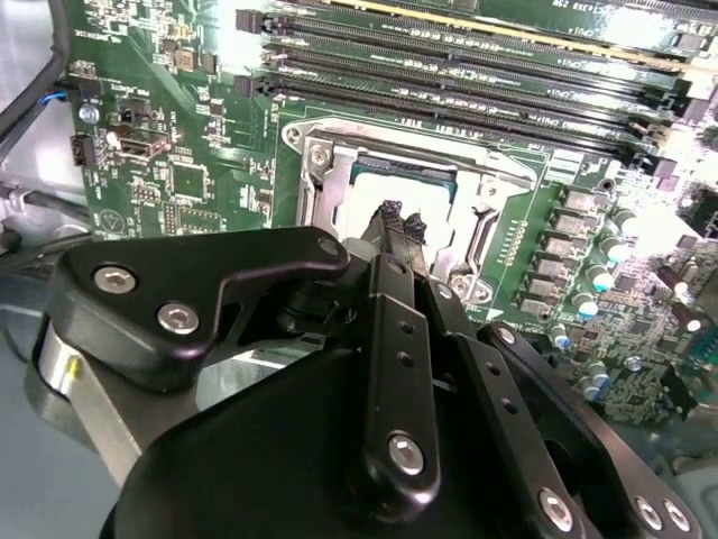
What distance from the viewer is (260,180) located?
19.2cm

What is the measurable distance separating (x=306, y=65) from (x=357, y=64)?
19 mm

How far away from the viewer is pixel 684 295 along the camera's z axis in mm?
194

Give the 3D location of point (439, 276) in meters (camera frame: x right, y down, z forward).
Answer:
(0.036, 0.004, 0.197)

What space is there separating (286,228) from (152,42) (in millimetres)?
113

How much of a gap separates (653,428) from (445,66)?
0.706ft

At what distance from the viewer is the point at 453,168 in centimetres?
17.4

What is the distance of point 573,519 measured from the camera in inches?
2.53

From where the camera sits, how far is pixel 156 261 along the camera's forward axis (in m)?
0.081

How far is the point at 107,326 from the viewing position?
66 millimetres

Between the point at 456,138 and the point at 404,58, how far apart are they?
3.5 centimetres

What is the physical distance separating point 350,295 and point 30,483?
15.4 cm

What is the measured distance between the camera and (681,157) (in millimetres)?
165

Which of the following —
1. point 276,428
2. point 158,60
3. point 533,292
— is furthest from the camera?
point 533,292

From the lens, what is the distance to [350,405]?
0.075 meters

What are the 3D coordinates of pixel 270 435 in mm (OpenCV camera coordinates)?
(-13, 24, 65)

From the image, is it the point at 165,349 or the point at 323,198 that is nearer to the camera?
the point at 165,349

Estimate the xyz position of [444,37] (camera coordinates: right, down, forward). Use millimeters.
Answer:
(30, -79, 153)

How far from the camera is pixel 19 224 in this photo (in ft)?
0.787

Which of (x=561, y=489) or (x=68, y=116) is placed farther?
(x=68, y=116)

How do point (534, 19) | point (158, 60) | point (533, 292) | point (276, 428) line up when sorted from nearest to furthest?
point (276, 428)
point (534, 19)
point (158, 60)
point (533, 292)

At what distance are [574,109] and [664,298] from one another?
0.321 feet
